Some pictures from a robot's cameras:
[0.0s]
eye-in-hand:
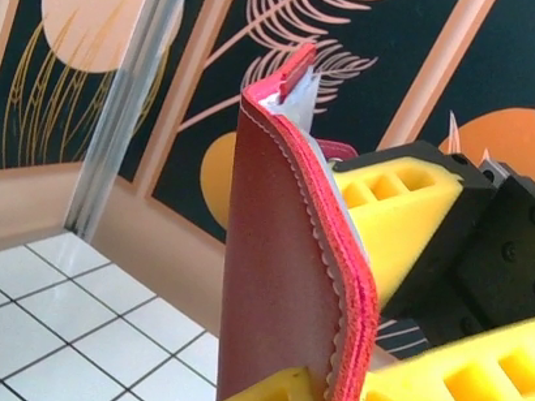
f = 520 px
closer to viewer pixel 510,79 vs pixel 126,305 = pixel 510,79
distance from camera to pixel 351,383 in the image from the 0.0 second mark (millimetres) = 65
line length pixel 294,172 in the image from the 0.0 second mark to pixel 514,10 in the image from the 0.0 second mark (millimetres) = 684
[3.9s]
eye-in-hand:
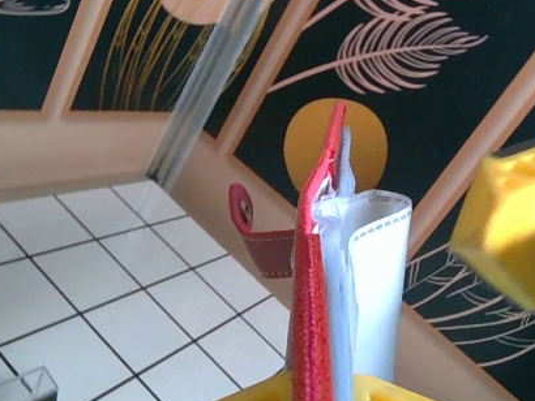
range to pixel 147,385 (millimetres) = 574
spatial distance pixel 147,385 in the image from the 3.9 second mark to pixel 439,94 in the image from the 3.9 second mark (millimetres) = 533
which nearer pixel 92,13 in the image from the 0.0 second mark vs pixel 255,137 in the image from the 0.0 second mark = pixel 255,137 in the image from the 0.0 second mark
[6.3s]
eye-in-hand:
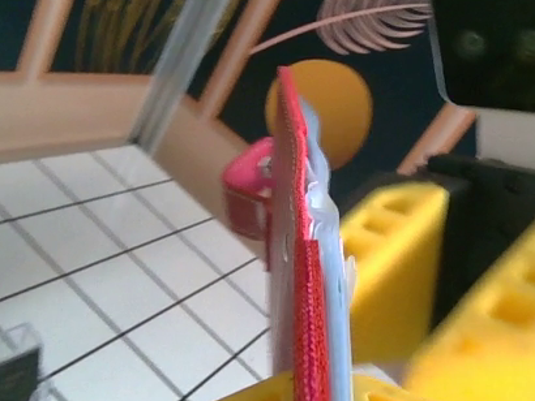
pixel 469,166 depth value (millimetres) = 163
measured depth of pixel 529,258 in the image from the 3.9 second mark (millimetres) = 155
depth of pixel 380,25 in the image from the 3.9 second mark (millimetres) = 744
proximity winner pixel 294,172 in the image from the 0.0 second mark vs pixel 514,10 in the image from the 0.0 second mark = pixel 294,172 in the image from the 0.0 second mark
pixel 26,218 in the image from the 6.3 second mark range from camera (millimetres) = 660
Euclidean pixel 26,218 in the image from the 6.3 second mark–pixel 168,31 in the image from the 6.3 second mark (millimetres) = 382
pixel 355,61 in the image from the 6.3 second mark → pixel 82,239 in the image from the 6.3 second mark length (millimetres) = 454
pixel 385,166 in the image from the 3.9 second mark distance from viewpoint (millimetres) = 772
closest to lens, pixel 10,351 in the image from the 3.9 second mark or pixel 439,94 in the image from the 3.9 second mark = pixel 10,351 in the image from the 3.9 second mark
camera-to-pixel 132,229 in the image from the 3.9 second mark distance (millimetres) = 784
